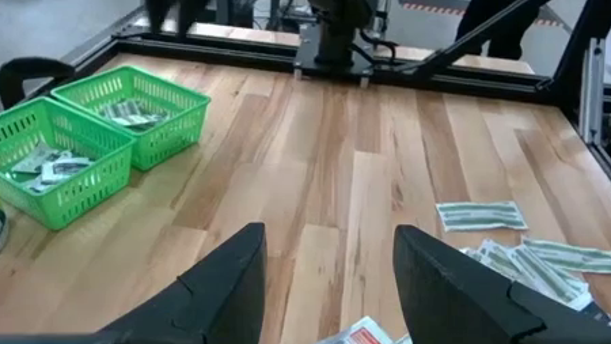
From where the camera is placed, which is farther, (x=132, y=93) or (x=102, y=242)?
(x=132, y=93)

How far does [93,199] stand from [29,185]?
0.073m

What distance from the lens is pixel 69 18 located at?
3.398 m

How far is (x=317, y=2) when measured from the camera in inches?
25.94

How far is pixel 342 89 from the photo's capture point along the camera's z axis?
703 mm

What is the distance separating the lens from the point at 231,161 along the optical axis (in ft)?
1.709

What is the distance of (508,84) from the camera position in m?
0.722

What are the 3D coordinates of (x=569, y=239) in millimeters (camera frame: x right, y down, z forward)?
(272, 70, 455)

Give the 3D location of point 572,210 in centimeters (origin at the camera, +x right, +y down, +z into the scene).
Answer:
(29.9, 4.3, 49.6)

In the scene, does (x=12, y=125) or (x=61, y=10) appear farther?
(x=61, y=10)

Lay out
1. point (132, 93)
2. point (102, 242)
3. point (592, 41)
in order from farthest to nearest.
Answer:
1. point (592, 41)
2. point (132, 93)
3. point (102, 242)

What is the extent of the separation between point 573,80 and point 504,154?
211 mm

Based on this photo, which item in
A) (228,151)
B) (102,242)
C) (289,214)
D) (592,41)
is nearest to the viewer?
(102,242)

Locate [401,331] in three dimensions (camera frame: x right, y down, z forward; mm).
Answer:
(76, 127, 352)

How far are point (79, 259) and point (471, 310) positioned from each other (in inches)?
15.35

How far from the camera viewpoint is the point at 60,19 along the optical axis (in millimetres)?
3355

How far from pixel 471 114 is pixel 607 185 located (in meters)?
0.201

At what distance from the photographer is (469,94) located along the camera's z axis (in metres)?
0.719

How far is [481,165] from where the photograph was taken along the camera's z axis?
55.6cm

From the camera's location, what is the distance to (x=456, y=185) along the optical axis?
51.7 cm

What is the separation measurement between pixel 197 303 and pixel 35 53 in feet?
11.099

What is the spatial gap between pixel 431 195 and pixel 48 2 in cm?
422.2

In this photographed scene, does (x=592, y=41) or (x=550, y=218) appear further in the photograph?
(x=592, y=41)
